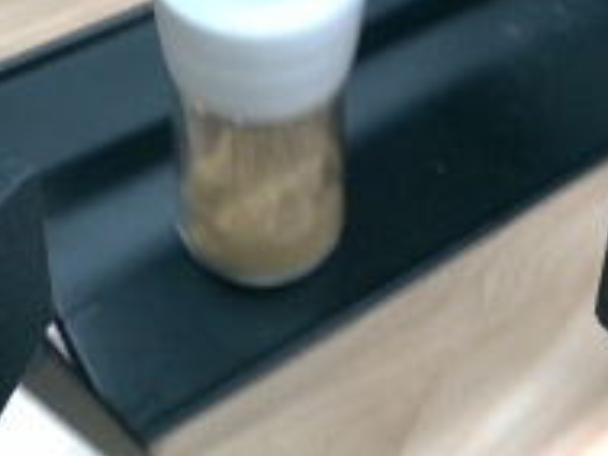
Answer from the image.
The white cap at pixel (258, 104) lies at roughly 21.6cm from the camera.
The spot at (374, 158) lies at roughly 32.8cm from the camera.
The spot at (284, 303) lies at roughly 29.2cm from the camera.
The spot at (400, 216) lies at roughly 31.3cm from the camera.
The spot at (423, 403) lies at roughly 27.5cm from the camera.
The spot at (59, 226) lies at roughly 30.8cm from the camera.
